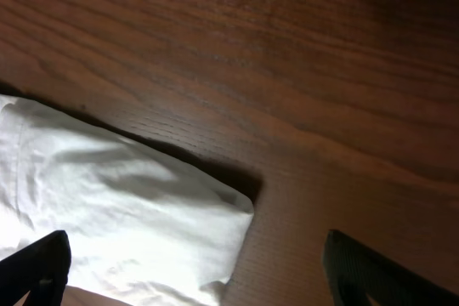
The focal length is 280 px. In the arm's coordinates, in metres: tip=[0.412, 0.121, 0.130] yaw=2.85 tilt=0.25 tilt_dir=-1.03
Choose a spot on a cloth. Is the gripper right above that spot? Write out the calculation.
Cloth: pixel (152, 219)
Where the gripper would land: (226, 150)
Error right in the picture: about -0.059 m
Error up in the picture: about -0.058 m
Picture right, in the arm's axes = (cos(yaw), sin(yaw)) = (cos(2.85), sin(2.85)) = (-0.958, 0.287)
Picture up, in the arm's axes = (-sin(yaw), cos(yaw)) = (-0.287, -0.958)
Move = error right * picture right + error up * picture up = -0.059 * (-0.958, 0.287) + (-0.058) * (-0.287, -0.958) = (0.073, 0.039) m
Target = tip + move = (0.412, 0.121) + (0.073, 0.039) = (0.485, 0.160) m
Distance to move = sqrt(0.073^2 + 0.039^2) = 0.083 m
Lined up (within 0.02 m)? 0.083 >= 0.02, so no
